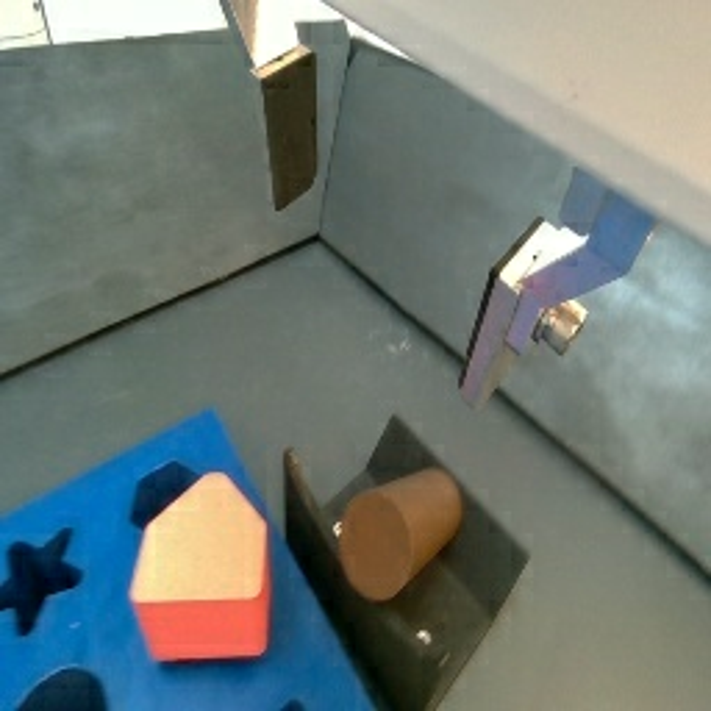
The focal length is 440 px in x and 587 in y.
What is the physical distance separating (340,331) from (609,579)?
281 millimetres

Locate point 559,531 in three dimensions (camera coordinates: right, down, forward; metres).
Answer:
(0.161, 0.099, 0.328)

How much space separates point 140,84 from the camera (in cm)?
44.9

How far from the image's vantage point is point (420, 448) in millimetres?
320

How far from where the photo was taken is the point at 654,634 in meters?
0.286

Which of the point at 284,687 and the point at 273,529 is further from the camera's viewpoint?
the point at 273,529

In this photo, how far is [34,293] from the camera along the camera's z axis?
387 mm

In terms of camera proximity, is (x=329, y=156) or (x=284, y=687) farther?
(x=329, y=156)

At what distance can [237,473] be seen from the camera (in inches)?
10.82

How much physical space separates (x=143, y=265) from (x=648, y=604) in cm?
48.2

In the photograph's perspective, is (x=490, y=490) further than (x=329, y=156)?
No

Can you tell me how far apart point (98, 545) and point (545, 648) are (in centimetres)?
27.3

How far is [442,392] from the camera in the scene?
411 mm

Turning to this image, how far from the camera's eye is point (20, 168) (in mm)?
388

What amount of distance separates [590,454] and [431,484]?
6.98 inches

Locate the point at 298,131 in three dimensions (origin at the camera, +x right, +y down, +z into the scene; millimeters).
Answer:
(-15, -53, 136)

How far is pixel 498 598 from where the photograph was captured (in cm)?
27.6
